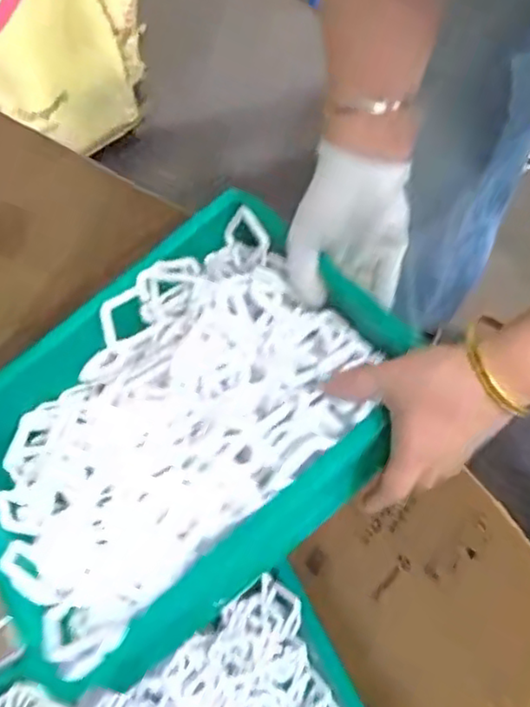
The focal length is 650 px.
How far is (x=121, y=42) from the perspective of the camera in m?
1.423

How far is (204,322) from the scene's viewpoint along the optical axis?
0.527m

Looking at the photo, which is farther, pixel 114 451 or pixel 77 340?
pixel 77 340

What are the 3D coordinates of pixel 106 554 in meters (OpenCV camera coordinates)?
(-0.119, 0.151, 0.481)

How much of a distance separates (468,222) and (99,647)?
1.700 ft

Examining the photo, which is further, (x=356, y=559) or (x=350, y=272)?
(x=356, y=559)

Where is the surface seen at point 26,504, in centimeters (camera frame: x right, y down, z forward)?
(-19.4, 12.3, 52.6)

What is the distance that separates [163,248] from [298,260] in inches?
5.15

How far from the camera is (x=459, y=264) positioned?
0.687 meters

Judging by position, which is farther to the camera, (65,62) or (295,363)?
(65,62)

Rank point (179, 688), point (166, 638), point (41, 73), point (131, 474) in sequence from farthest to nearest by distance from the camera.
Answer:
point (41, 73) → point (179, 688) → point (131, 474) → point (166, 638)

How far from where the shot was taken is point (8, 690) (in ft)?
2.080

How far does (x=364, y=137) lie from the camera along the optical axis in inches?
18.19

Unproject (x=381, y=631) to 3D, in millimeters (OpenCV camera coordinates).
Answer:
(119, 285, 651)

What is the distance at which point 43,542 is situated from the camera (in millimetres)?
497

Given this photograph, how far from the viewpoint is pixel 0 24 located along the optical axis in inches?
57.80

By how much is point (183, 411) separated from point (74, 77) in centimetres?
119.3

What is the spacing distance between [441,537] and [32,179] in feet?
1.612

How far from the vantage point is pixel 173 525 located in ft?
1.538

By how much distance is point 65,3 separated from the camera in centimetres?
145.2

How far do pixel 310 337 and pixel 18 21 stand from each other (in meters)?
1.296

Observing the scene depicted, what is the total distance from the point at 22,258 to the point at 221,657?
1.504 ft

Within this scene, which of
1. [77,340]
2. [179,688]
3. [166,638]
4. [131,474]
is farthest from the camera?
[179,688]
